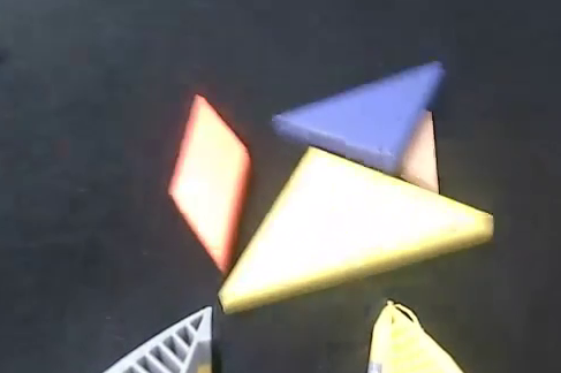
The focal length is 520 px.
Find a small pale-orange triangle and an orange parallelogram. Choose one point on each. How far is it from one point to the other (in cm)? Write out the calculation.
Small pale-orange triangle: at (421, 153), depth ≈ 20.7 cm
Orange parallelogram: at (209, 179), depth ≈ 21.2 cm
Difference across the image ≈ 8.4 cm
Depth difference = 21.2 − 20.7 = 0.5 cm
Distance = √(difference across the image² + depth difference²) = √(8.4² + 0.5²) = 8.4 cm
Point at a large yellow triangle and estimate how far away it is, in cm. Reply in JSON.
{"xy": [346, 227], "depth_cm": 19.5}
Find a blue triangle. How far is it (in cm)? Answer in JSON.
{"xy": [362, 114], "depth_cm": 21.7}
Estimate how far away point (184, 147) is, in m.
0.231
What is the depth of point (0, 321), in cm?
20.5
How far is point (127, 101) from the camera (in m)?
0.248
